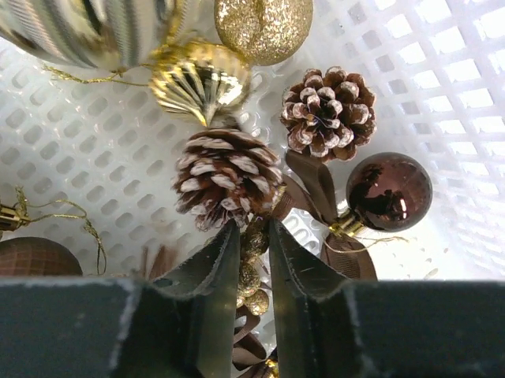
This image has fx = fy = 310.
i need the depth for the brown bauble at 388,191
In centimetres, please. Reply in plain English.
The range from the camera to the brown bauble at 388,191 is 12.8 cm.
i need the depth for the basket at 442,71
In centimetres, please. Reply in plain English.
The range from the camera to the basket at 442,71 is 10.1 cm.
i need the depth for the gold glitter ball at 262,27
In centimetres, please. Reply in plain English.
The range from the camera to the gold glitter ball at 262,27 is 10.5 cm.
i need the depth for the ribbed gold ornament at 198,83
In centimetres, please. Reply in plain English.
The range from the camera to the ribbed gold ornament at 198,83 is 10.9 cm.
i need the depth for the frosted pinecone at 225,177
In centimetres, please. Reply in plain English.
The range from the camera to the frosted pinecone at 225,177 is 11.2 cm.
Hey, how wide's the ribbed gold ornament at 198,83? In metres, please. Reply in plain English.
Edge to edge, the ribbed gold ornament at 198,83 spans 0.035 m.
